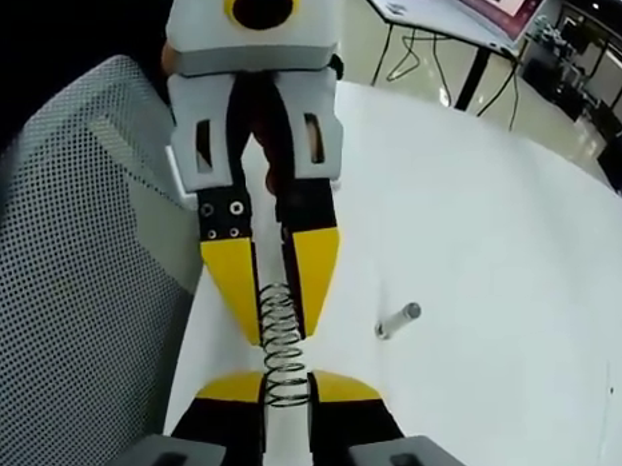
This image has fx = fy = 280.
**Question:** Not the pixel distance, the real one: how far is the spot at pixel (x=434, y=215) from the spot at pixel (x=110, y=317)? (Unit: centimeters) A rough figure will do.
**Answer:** 33 cm.

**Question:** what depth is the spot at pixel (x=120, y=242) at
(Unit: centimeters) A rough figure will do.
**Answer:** 18 cm.

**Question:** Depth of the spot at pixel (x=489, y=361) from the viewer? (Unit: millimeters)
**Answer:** 211 mm.

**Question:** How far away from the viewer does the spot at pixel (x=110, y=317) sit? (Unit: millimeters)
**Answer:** 167 mm.

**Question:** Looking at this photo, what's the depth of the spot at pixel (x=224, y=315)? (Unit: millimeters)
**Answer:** 217 mm.

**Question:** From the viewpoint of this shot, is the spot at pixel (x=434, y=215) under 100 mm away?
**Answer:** No.

